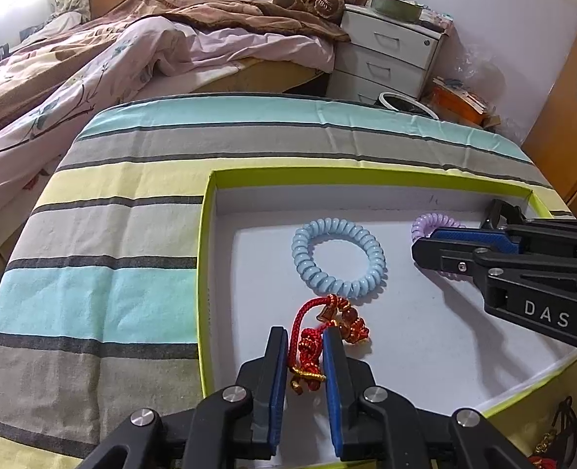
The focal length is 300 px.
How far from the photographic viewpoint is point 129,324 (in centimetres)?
13.0

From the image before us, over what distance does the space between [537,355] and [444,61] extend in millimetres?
1536

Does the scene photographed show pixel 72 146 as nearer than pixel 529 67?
Yes

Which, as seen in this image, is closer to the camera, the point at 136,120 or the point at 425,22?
the point at 136,120

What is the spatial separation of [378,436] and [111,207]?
197 millimetres

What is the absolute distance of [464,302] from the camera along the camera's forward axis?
0.160 metres

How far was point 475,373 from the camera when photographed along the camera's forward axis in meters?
0.129

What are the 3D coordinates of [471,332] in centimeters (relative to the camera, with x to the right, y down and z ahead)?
(10.7, 5.6, 14.6)

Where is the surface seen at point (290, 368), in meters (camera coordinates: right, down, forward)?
(0.000, 0.056, 0.117)

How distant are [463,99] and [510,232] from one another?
1347 millimetres

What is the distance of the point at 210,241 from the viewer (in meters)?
0.146

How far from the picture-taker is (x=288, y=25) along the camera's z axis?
2.954 ft

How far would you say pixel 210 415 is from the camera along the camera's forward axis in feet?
0.219

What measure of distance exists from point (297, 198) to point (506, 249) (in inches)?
5.13

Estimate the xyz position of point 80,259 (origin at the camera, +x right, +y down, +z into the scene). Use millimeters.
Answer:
(-123, 12, 148)

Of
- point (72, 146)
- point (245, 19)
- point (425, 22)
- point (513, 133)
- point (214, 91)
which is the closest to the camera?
point (72, 146)

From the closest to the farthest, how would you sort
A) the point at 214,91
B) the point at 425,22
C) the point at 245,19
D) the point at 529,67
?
1. the point at 214,91
2. the point at 245,19
3. the point at 425,22
4. the point at 529,67

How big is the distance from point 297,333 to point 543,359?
6.72 inches

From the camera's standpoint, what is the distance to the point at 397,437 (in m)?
0.056

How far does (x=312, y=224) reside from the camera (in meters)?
0.177

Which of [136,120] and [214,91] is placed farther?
[214,91]

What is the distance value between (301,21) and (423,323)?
1.261m

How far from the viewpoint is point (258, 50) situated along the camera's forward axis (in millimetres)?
781
